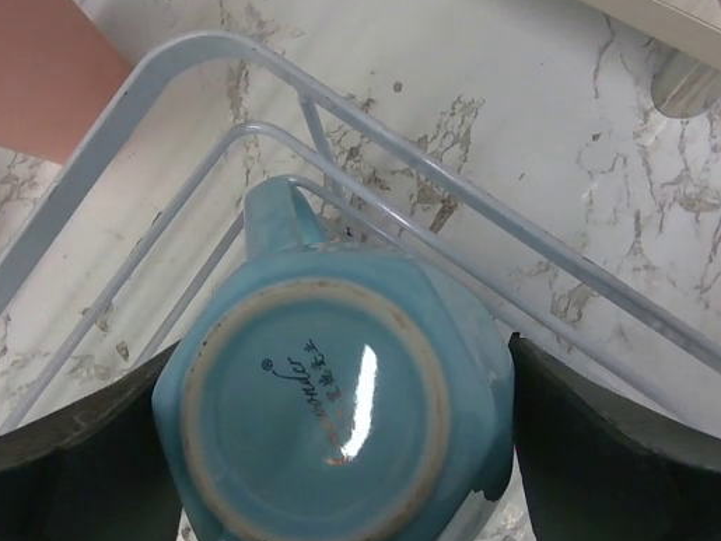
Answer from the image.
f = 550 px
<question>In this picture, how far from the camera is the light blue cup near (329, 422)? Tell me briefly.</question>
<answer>Roughly 9.3 centimeters from the viewpoint.</answer>
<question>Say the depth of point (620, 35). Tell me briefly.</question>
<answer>22.3 centimeters from the camera.</answer>
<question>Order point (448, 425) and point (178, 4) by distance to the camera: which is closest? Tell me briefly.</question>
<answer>Going with point (448, 425).</answer>
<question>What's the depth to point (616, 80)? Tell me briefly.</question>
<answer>Looks like 22.0 centimeters.</answer>
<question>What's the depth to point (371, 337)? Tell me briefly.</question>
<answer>Close to 9.3 centimeters.</answer>
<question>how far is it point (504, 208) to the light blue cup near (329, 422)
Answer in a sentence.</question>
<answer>They're about 9.0 centimeters apart.</answer>
